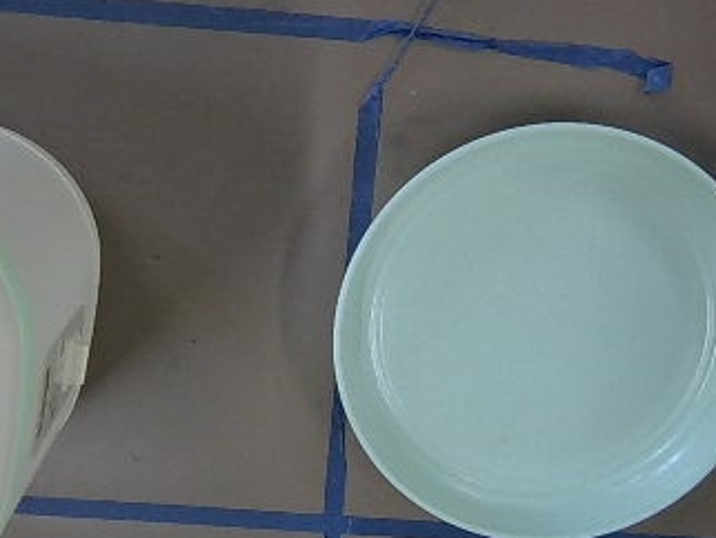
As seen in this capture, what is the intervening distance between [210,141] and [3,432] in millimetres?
184

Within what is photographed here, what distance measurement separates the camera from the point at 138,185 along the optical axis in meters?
0.470

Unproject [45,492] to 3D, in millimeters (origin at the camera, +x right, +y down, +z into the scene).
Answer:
(-153, 110, 507)

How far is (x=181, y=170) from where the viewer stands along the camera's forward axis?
468 mm

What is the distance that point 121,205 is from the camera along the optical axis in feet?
1.550

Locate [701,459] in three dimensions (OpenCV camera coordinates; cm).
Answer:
(16.4, 9.1, 48.6)

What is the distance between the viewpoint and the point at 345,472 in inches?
19.94

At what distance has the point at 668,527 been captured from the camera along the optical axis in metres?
0.515

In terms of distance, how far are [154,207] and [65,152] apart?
1.81 inches

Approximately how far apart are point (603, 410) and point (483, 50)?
7.09 inches

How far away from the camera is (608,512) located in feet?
1.624

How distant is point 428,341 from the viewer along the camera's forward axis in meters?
0.479

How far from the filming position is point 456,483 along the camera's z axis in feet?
1.619

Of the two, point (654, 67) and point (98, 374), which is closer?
point (654, 67)

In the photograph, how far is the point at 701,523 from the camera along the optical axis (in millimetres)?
515

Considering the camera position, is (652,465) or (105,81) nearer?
(105,81)

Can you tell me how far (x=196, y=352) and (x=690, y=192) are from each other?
239 millimetres

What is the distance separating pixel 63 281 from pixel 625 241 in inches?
9.76

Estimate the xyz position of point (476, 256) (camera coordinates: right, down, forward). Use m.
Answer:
(0.055, -0.006, 0.470)

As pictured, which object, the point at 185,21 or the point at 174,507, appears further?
the point at 174,507
